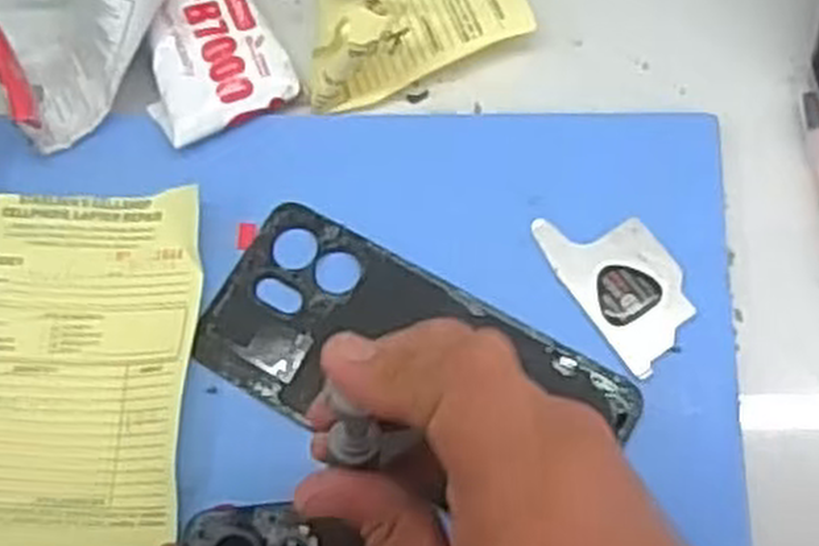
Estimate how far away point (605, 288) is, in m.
0.40
